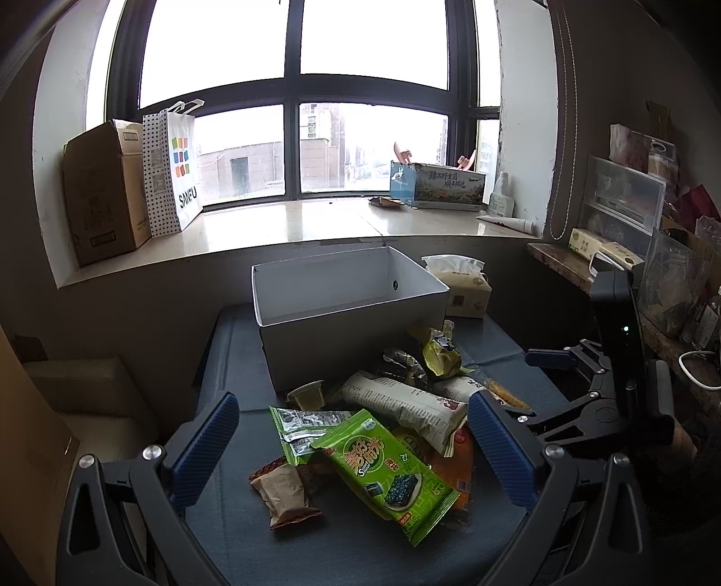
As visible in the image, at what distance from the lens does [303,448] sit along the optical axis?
0.826 feet

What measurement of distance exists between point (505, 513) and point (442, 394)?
0.617 ft

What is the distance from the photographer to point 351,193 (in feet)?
3.503

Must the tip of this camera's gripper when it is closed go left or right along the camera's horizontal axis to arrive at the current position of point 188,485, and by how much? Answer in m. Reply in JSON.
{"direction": "left", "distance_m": 0.052}

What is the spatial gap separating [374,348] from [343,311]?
90mm

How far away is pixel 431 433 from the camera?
263 mm

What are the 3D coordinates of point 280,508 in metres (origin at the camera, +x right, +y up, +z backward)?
(-0.078, -0.202, -0.225)

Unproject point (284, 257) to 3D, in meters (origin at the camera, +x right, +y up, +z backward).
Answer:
(-0.153, 0.119, -0.574)

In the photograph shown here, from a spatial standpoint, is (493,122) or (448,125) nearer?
(493,122)

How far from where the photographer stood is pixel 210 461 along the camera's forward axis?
0.255ft

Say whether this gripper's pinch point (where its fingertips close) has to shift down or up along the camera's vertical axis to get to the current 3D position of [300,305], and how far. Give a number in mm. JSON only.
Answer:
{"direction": "up", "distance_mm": 49}

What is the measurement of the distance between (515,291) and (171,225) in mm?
1102

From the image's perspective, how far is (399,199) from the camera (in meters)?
0.984

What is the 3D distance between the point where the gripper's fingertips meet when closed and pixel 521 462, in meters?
0.084

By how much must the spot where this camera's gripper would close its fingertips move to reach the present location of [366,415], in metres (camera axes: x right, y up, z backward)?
(0.013, -0.081, -0.167)

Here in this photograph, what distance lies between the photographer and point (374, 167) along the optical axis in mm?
1054

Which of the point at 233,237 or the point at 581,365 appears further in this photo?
the point at 233,237

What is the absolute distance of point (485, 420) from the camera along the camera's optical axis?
92 mm

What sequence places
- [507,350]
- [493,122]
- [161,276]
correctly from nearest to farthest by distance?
1. [507,350]
2. [161,276]
3. [493,122]

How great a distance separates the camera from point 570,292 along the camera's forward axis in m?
0.880

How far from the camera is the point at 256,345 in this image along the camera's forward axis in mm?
478

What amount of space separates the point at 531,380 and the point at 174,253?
784 mm

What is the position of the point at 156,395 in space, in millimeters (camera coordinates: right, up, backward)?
(-622, -259, -675)

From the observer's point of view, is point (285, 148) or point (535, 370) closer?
point (535, 370)

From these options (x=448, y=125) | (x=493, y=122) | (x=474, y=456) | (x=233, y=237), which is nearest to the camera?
(x=474, y=456)

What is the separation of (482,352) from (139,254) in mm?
835

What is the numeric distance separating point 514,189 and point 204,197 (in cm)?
118.3
